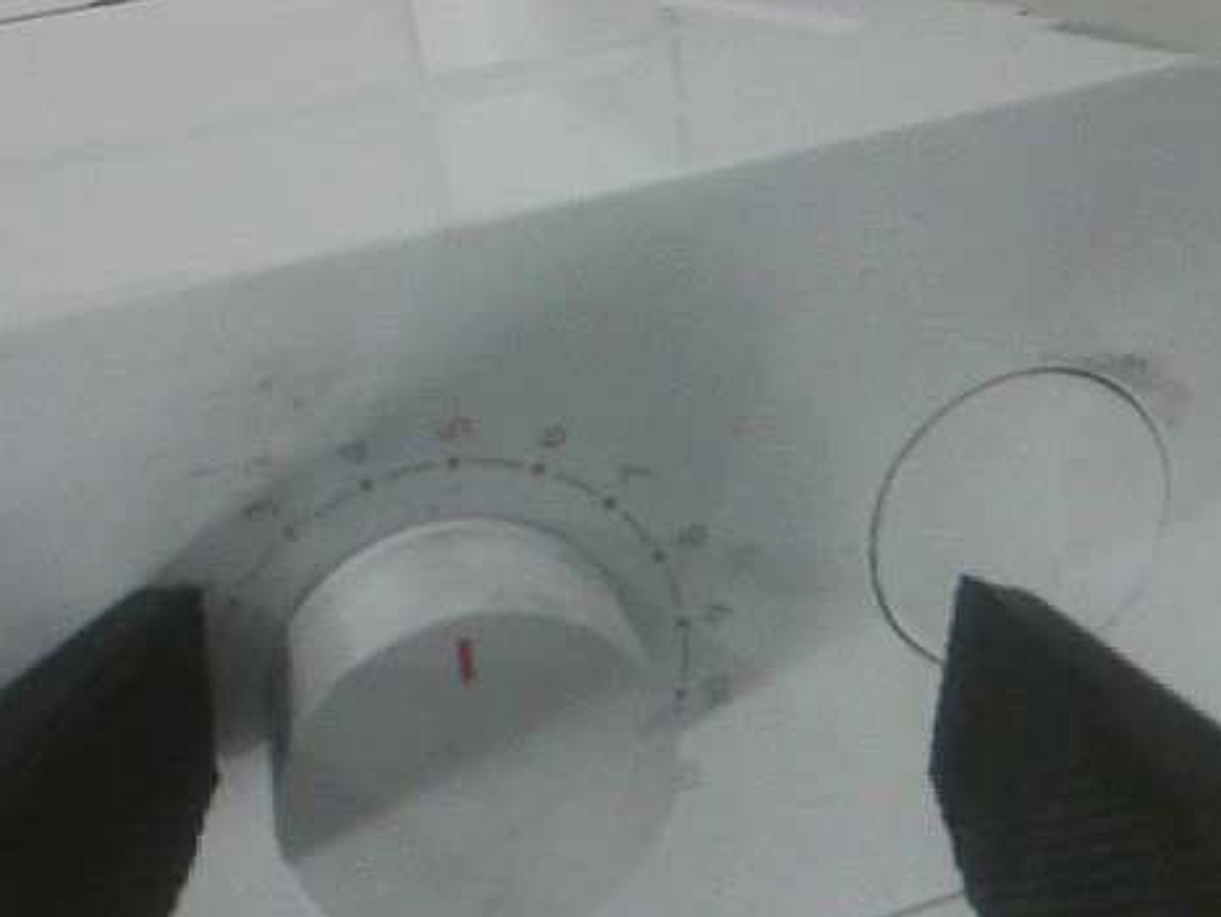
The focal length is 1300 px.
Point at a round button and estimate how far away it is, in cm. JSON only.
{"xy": [480, 750], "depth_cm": 11.5}
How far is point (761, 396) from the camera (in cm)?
13.0
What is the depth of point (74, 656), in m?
0.101
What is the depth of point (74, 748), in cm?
9.2
